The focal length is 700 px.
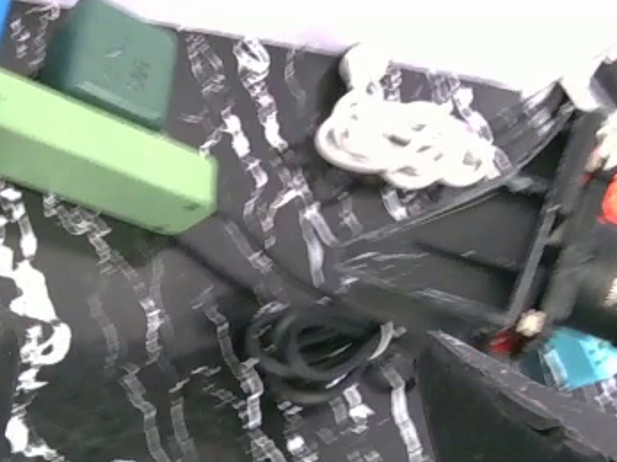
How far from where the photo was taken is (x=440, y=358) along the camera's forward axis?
124 mm

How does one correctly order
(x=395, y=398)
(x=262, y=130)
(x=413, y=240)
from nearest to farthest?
(x=395, y=398) → (x=413, y=240) → (x=262, y=130)

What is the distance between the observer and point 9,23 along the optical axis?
379mm

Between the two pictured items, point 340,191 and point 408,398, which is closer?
point 408,398

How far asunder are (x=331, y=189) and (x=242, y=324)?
142 mm

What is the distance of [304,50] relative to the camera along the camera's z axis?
55.0 centimetres

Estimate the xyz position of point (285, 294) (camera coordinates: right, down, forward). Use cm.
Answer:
(-1.5, 3.9, 42.9)

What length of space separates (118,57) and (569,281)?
0.236m

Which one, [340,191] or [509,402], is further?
[340,191]

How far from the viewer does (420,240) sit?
0.314m

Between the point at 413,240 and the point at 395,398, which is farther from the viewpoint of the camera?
the point at 413,240

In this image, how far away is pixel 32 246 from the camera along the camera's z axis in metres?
0.332

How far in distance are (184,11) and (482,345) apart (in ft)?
0.927

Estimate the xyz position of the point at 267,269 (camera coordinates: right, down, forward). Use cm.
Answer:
(-2.6, 2.4, 42.8)

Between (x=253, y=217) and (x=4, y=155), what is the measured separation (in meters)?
0.166

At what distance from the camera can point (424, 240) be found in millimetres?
314

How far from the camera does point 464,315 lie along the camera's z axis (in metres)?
0.296

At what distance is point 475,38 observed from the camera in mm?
631

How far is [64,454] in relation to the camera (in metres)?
0.299

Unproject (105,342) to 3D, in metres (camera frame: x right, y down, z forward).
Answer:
(-0.101, 0.056, 0.336)

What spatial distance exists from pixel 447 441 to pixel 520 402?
11 millimetres

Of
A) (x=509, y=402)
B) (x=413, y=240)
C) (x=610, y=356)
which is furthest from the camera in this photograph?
(x=610, y=356)

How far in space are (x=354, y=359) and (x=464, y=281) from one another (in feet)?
0.408
